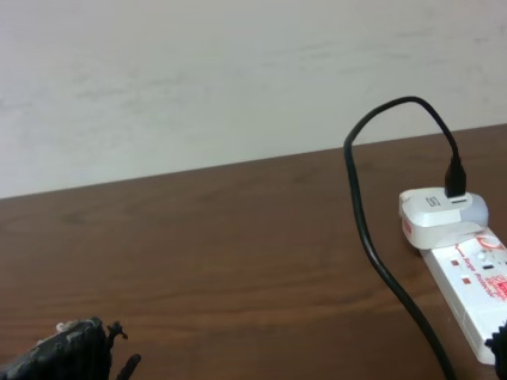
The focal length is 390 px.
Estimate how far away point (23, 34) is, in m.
0.518
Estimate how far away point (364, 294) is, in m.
0.344
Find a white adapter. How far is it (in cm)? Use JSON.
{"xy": [441, 220], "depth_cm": 33.0}
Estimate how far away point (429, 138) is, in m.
0.608
